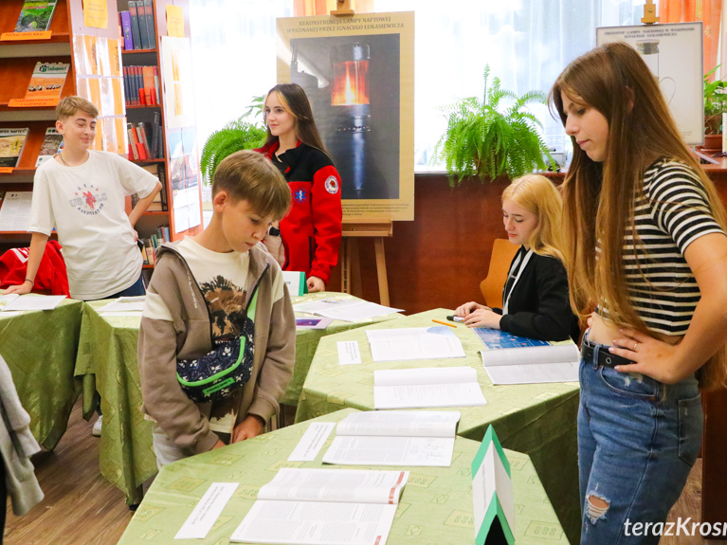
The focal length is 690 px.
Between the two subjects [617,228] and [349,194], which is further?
[349,194]

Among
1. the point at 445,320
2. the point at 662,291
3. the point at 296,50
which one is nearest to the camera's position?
the point at 662,291

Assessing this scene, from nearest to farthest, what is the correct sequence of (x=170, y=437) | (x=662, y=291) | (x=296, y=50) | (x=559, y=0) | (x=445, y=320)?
1. (x=662, y=291)
2. (x=170, y=437)
3. (x=445, y=320)
4. (x=296, y=50)
5. (x=559, y=0)

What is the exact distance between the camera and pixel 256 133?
4.00m

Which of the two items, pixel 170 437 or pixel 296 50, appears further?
pixel 296 50

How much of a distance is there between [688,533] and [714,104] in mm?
2618

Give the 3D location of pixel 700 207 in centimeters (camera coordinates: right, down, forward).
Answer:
(55, -11, 113)

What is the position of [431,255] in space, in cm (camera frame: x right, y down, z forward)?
(40, -10, 406)

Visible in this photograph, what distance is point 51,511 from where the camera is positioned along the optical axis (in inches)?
108

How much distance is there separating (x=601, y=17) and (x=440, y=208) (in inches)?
103

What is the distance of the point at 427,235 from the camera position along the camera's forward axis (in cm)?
404

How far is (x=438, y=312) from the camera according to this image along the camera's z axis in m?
2.60

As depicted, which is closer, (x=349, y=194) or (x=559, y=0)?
(x=349, y=194)

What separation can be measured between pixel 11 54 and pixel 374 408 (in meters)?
3.90

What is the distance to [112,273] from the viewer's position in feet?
10.5

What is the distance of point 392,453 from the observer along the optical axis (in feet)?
4.61

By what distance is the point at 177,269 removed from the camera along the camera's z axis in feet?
5.08

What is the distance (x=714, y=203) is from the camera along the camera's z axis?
119 cm

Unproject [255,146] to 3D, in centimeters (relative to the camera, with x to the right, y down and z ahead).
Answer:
(-61, -71, 392)

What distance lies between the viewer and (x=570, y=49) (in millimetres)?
5536

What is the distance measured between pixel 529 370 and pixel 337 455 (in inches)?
28.8

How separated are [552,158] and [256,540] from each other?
3199 mm

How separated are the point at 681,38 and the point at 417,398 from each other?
2.87 metres
